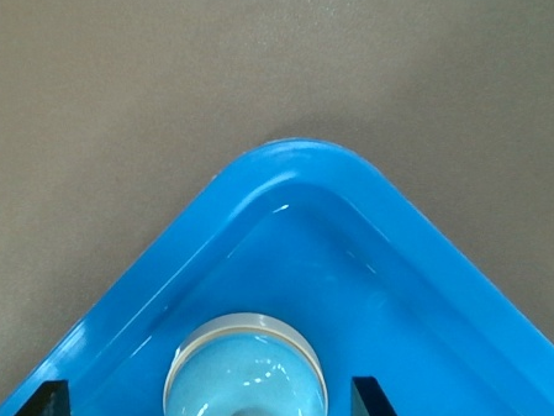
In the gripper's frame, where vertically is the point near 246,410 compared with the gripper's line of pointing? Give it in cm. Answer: down 0.4
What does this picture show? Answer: A corner of a glossy blue tray on a grey-brown surface, with a shiny light blue round item with a pale rim in it and two dark gripper tips at the bottom edge.
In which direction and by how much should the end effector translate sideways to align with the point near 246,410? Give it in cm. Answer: right 1.2
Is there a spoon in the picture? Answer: No, there isn't.
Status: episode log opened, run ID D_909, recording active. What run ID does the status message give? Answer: The run ID is D_909.
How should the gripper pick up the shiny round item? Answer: Gently, by its opposite sides.
